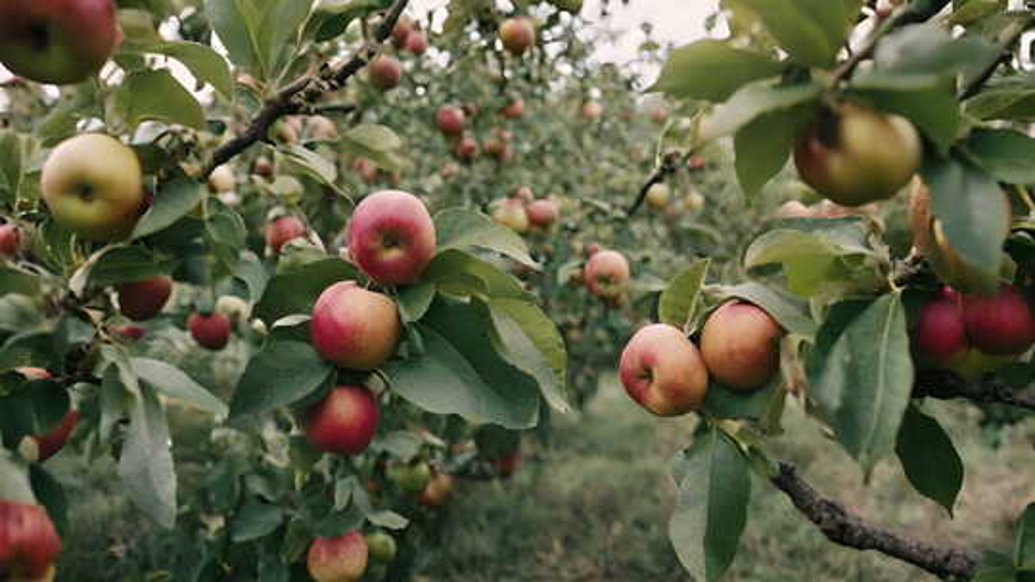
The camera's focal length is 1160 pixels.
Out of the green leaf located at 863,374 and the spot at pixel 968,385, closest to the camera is the green leaf located at 863,374.
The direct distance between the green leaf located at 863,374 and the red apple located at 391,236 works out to 33.8 centimeters.
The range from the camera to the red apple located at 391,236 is 82.6 centimeters.
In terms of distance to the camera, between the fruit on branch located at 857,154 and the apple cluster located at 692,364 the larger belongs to the apple cluster.
